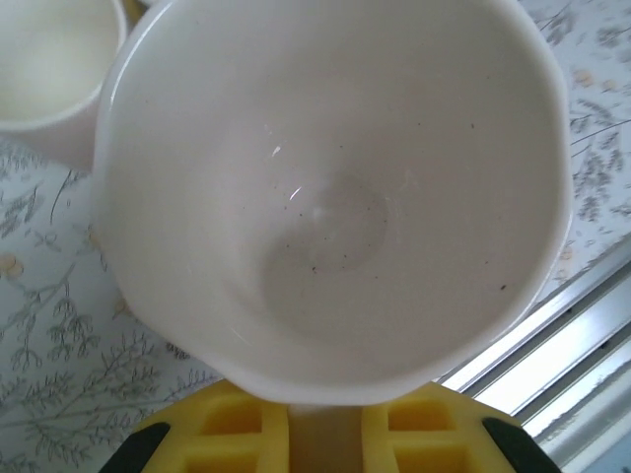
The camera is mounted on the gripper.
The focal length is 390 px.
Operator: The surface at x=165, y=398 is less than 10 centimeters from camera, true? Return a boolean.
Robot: false
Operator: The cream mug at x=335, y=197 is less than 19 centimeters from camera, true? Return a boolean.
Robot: true
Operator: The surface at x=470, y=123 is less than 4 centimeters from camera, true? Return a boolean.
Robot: false
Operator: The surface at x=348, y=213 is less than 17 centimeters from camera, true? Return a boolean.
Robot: true
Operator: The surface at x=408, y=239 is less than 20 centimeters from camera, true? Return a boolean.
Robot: true
